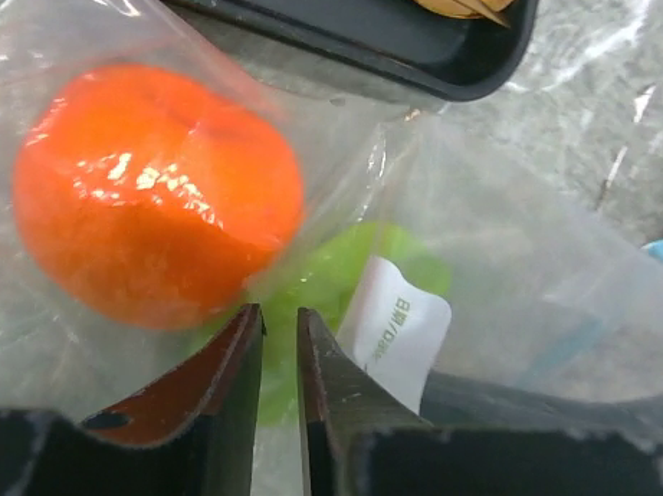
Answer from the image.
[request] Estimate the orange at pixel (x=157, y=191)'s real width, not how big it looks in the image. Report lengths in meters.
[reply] 0.073 meters
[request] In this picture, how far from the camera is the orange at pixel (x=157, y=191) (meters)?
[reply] 0.148 meters
